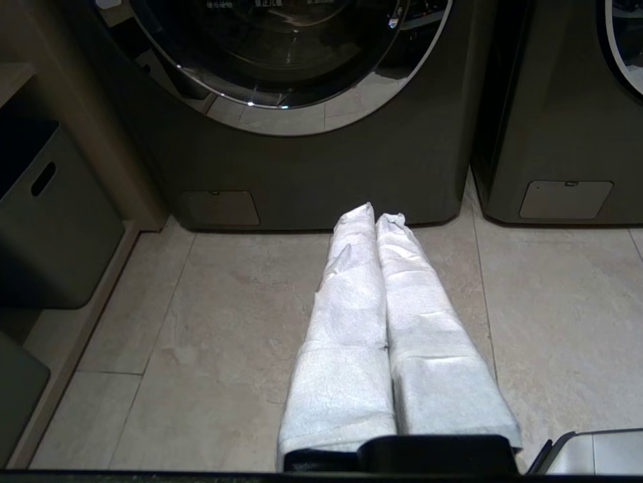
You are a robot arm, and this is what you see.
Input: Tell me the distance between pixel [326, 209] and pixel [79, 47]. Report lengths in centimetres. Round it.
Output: They're about 56 cm apart.
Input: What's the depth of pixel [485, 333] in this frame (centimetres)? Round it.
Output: Roughly 86 cm.
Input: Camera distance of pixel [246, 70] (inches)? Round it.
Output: About 30 in.
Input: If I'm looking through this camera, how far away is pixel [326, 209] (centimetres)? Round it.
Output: 100 cm or so.
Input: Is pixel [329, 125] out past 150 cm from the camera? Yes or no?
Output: no
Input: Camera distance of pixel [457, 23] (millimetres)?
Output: That's 669 mm.
